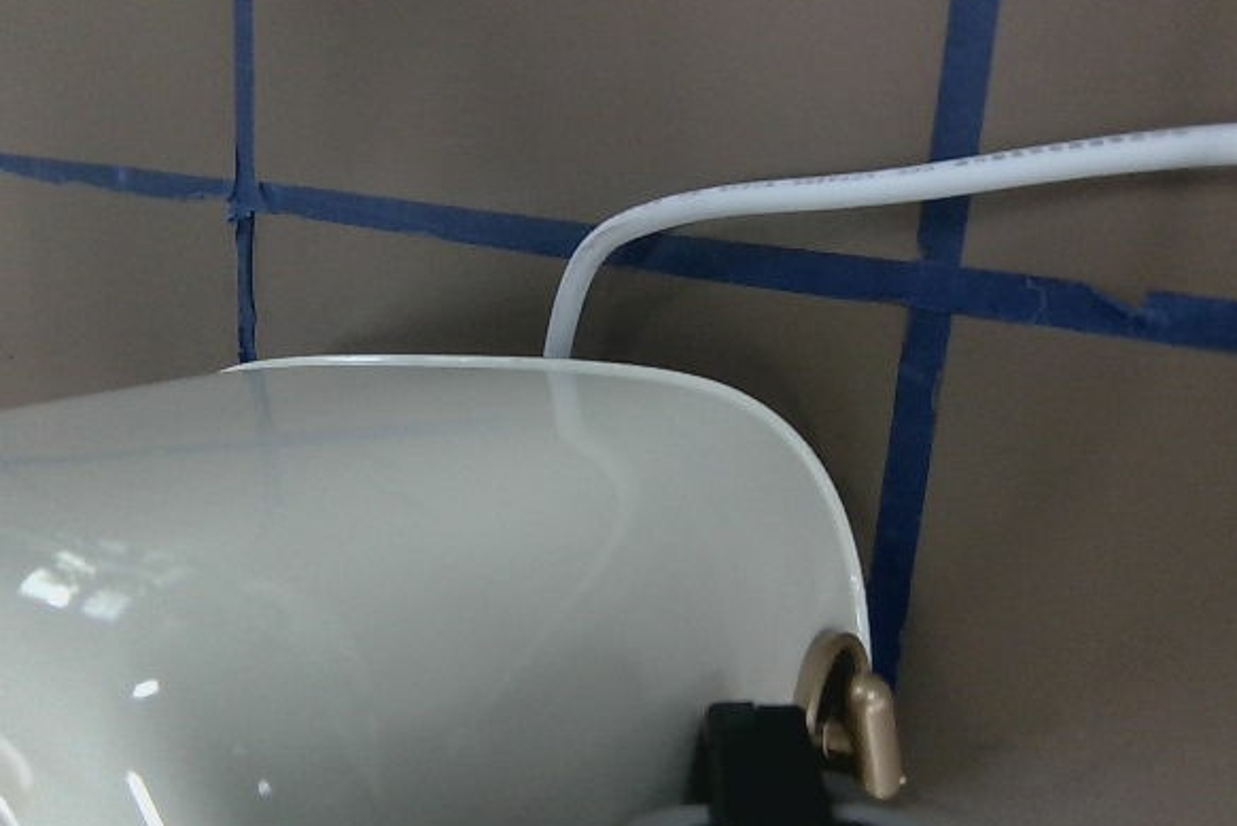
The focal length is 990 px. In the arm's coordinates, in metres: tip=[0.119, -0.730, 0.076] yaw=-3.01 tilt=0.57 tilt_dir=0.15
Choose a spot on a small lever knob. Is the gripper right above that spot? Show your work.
Small lever knob: pixel (858, 720)
Going straight down, the gripper lands at: (859, 681)
Error right in the picture ≈ 0.002 m
Error up in the picture ≈ -0.006 m
Picture right, in the arm's axes = (cos(yaw), sin(yaw)) = (cos(-3.01), sin(-3.01)) = (-0.991, -0.131)
Picture up, in the arm's axes = (-sin(yaw), cos(yaw)) = (0.131, -0.991)
Move = error right × picture right + error up × picture up = 0.002 × (-0.991, -0.131) + (-0.006) × (0.131, -0.991) = (-0.003, 0.006) m
Target = tip + move = (0.119, -0.730) + (-0.003, 0.006) = (0.116, -0.724) m
Distance to move = √((-0.003)² + 0.006²) = 0.007 m
Lined up (within 0.02 m)? 0.007 < 0.02, so yes
